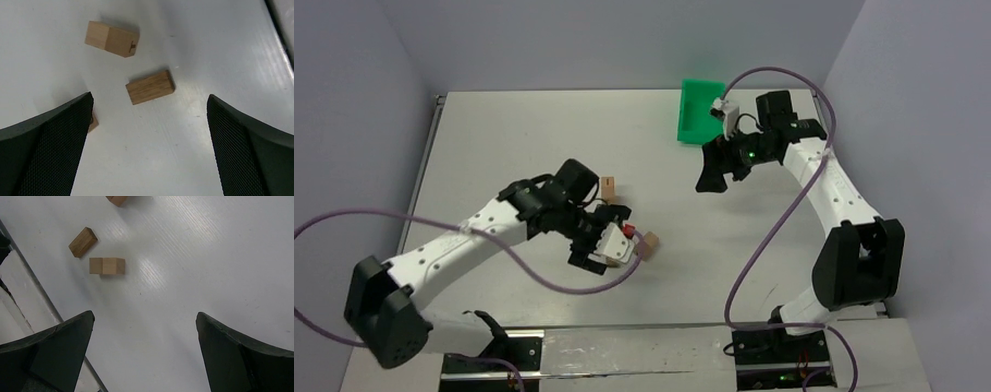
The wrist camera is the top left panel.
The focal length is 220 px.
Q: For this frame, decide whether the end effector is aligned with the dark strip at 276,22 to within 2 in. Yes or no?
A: No
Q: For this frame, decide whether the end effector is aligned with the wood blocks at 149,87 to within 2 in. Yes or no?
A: No
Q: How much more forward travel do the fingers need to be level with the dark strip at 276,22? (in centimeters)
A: 11.8 cm.
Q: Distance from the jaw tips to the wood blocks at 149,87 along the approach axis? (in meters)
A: That'd be 0.081 m.
